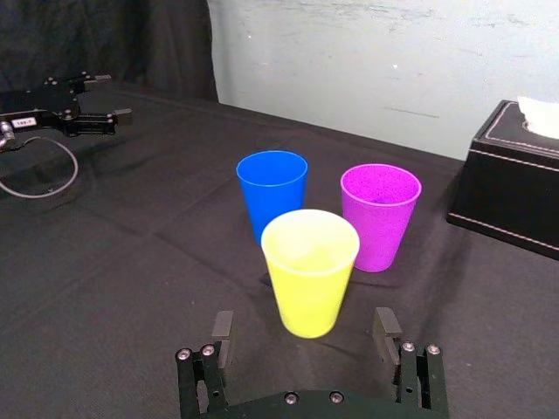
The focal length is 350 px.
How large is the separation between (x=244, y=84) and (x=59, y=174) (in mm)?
634

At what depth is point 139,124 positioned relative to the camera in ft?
2.027

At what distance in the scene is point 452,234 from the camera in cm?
34.8

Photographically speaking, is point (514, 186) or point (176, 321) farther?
point (514, 186)

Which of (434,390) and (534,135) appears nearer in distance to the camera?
(434,390)

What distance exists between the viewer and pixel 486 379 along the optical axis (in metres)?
0.229

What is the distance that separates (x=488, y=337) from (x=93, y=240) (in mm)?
375

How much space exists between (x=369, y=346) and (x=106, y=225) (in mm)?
301

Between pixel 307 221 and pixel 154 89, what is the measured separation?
68.6cm

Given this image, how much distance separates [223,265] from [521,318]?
0.826ft

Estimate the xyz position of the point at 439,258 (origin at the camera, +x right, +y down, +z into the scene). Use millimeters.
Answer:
(147, 41, 321)

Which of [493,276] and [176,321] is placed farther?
[493,276]

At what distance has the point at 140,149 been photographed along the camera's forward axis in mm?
534

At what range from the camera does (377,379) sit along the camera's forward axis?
9.15 inches

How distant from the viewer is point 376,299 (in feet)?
0.939

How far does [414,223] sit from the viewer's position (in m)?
0.364

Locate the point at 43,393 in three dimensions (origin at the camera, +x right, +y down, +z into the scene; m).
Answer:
(-0.164, 0.122, 0.232)

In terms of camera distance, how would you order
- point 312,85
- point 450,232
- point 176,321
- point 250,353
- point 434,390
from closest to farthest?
point 434,390 < point 250,353 < point 176,321 < point 450,232 < point 312,85

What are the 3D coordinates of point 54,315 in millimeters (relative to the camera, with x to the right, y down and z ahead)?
(-191, 84, 284)

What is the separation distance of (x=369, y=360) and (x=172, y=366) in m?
0.140

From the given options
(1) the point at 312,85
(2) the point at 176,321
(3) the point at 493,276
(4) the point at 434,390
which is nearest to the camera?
(4) the point at 434,390

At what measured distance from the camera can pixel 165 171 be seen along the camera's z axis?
1.556 ft

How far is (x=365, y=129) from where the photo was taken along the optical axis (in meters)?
0.822
